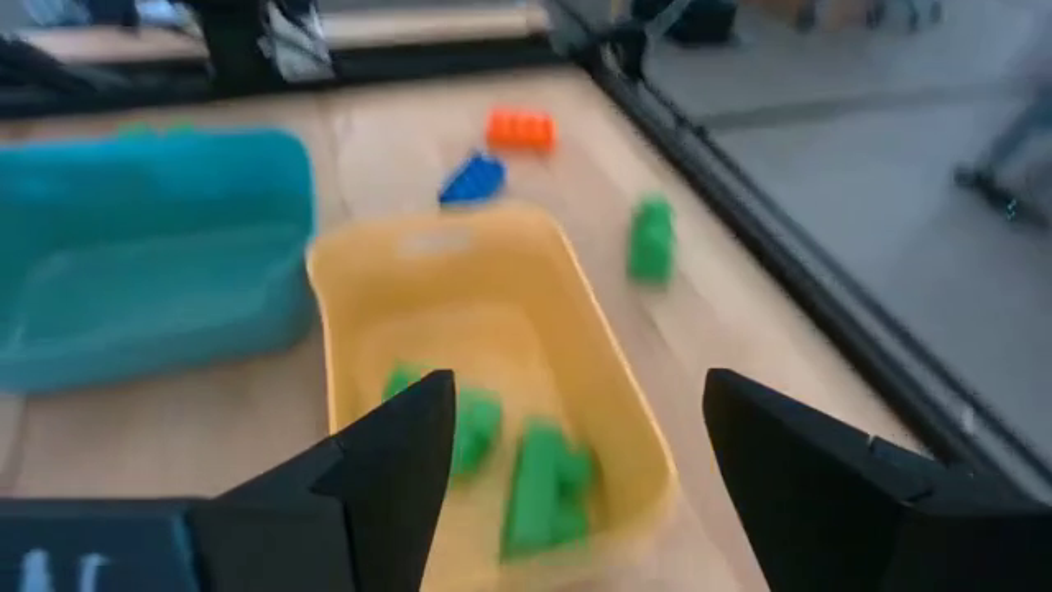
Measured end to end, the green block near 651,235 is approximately 66 mm.
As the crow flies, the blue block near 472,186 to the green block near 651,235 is 146 mm.
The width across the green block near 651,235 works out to 32 mm.
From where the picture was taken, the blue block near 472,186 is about 420 mm away.
